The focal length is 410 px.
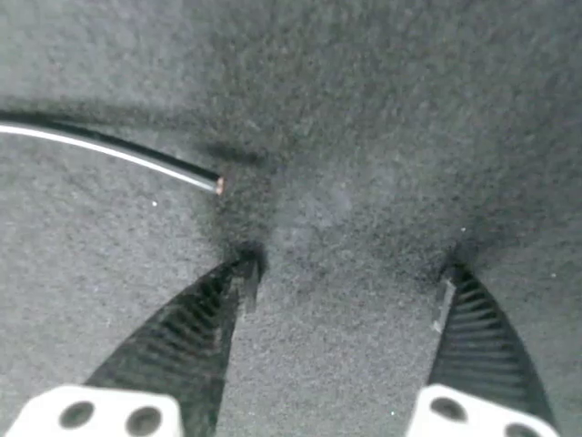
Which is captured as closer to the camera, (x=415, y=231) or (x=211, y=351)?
(x=211, y=351)

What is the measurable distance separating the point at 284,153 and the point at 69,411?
7.1 centimetres

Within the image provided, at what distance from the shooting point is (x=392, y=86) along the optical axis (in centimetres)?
9.5

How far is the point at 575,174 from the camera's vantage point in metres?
0.10

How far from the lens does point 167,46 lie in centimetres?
9.2

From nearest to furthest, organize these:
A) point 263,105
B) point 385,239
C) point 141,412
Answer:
point 141,412, point 263,105, point 385,239

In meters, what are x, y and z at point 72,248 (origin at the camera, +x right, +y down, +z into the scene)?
(-0.066, 0.011, 0.128)

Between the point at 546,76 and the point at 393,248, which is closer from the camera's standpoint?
the point at 546,76

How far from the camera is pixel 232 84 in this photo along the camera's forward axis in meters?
0.10

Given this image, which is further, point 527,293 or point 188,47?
point 527,293

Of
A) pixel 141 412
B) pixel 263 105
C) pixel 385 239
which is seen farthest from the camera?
pixel 385 239

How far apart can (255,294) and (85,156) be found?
0.205 ft

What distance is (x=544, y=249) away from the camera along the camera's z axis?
4.69 inches

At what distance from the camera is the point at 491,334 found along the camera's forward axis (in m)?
0.09

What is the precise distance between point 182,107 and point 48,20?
33 millimetres

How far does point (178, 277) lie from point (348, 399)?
0.09 meters

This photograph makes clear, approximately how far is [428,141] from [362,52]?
2.8 centimetres

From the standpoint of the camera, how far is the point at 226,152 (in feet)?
0.35

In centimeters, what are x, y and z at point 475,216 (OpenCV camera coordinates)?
(5.2, 0.1, 11.4)

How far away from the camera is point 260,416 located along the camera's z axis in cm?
18.3

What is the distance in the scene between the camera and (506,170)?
0.10 metres

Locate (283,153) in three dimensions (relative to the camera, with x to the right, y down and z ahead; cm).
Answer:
(-0.1, -1.5, 10.6)

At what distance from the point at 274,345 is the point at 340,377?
0.103 ft
